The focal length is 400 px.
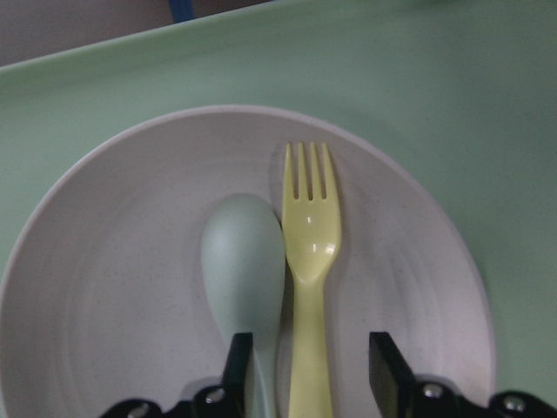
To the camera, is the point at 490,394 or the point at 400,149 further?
the point at 400,149

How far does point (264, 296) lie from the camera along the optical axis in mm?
166

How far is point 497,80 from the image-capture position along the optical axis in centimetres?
17.5

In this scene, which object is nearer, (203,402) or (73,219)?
(203,402)

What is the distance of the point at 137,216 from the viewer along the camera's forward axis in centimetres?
17.8

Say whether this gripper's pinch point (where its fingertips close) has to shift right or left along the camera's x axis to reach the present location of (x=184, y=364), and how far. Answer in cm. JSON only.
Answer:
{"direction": "left", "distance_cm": 5.6}

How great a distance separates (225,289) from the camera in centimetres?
16.6

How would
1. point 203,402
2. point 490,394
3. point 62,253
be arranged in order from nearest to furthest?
point 203,402
point 490,394
point 62,253

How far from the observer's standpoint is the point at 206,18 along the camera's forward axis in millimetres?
179

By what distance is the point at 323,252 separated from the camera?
0.169 meters

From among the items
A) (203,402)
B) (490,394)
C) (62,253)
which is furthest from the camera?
(62,253)

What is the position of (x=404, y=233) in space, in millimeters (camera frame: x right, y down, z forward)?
(52, 10, 168)

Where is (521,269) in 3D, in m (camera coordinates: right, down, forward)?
(0.105, 0.026, 0.175)

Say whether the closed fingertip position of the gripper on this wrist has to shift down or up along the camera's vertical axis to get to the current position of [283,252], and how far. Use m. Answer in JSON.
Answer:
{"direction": "up", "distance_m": 0.040}

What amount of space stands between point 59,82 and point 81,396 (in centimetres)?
14.7

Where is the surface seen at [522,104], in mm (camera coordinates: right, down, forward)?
(105, -46, 174)

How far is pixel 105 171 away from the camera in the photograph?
16.3 cm

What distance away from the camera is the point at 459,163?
6.95 inches

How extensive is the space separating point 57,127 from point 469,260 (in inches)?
7.44

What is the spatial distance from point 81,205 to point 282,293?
91mm

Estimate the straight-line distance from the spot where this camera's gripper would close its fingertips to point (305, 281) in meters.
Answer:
0.029

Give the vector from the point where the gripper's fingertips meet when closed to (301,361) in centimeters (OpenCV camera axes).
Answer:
(-0.3, 0.6, 0.9)

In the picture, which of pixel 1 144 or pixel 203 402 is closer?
pixel 203 402

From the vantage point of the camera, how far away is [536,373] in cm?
17.5

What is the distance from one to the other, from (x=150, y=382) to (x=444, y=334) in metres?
0.133

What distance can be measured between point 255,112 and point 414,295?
103mm
